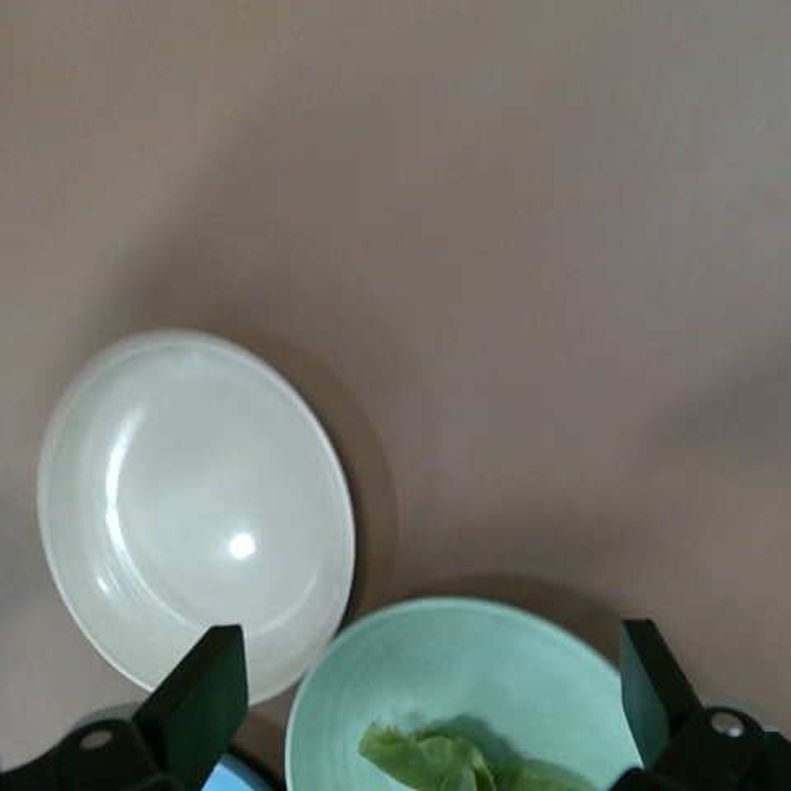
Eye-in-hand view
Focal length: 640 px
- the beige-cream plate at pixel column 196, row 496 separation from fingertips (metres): 0.236
